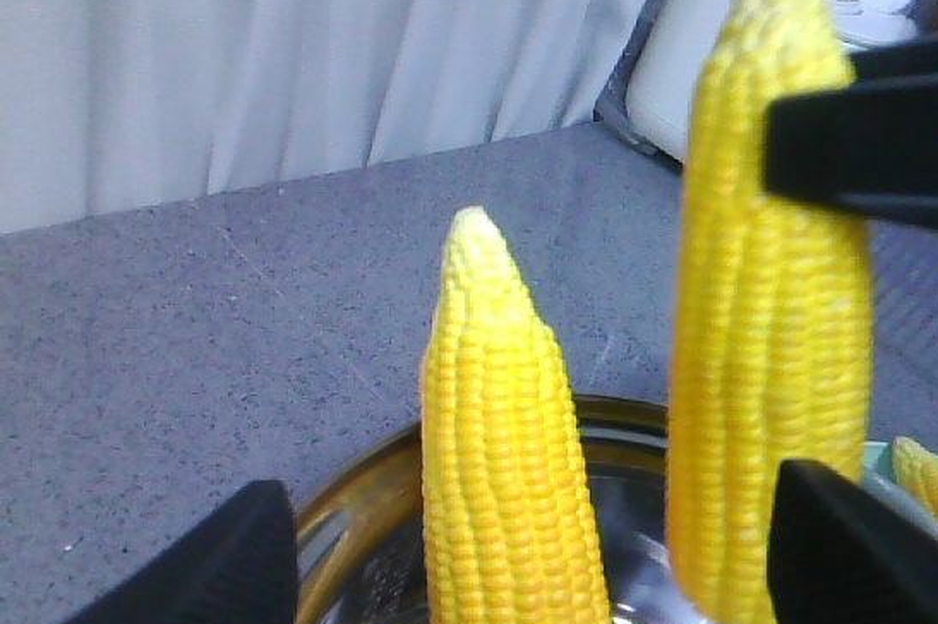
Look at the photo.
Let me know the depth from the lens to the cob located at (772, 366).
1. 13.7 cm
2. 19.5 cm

2

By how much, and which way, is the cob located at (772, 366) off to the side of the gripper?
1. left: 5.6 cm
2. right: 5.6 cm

2

